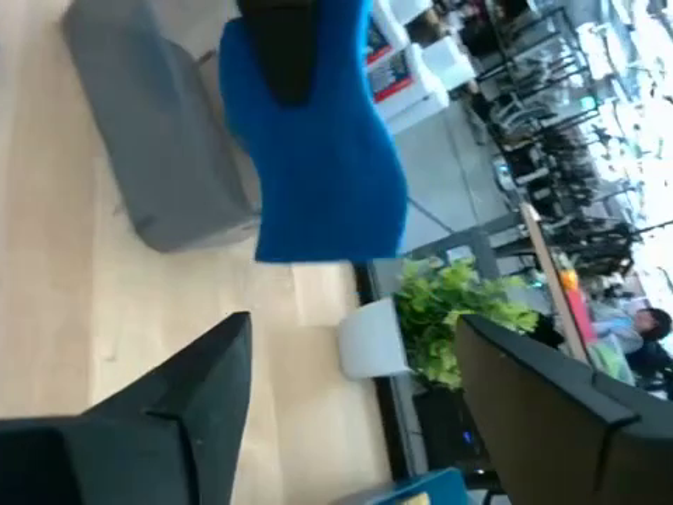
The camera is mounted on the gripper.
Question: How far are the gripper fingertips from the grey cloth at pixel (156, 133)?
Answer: 20.4cm.

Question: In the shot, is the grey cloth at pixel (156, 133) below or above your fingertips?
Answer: Above.

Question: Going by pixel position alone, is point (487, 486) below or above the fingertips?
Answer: Below.

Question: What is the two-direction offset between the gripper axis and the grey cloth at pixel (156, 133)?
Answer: 10.5cm left / 3.0cm up.

